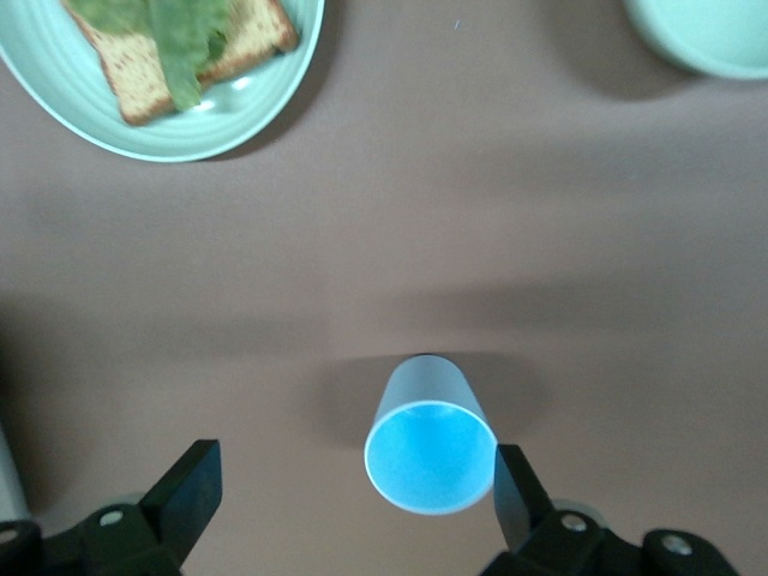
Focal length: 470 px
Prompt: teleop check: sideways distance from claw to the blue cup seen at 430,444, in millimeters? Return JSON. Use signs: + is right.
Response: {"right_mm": 40}

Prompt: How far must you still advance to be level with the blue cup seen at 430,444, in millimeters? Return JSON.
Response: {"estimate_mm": 157}

